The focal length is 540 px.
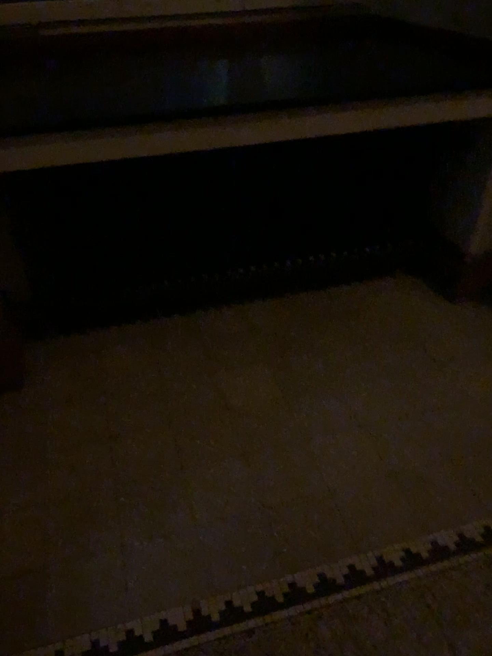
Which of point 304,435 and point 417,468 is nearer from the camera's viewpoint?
point 417,468

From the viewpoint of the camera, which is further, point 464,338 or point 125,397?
point 464,338

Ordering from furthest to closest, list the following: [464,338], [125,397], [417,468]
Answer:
[464,338], [125,397], [417,468]

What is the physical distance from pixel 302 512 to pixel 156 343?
928 mm

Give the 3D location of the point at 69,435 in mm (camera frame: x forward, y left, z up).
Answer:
(1774, 576, -376)

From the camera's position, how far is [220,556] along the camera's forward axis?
4.70 feet

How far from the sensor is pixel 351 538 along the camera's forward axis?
1470 mm

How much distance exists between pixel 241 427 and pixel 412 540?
2.03ft

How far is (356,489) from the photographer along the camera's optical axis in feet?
5.24

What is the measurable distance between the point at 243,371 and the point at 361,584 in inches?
33.9

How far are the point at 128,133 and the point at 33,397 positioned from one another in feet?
3.21

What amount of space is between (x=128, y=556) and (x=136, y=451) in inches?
14.0

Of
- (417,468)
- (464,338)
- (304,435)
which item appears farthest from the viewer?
(464,338)

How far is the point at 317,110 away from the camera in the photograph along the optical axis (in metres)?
1.77

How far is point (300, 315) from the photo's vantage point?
230 centimetres

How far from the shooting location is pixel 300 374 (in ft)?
6.56

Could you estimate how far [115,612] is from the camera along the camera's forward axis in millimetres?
1314

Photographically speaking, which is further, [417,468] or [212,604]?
[417,468]

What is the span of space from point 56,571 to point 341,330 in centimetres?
134

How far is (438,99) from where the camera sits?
182 cm

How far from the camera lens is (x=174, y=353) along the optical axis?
2.11 meters

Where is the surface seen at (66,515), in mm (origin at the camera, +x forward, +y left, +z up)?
(1538, 506, -551)

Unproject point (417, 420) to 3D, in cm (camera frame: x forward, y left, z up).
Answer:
(181, -58, -33)
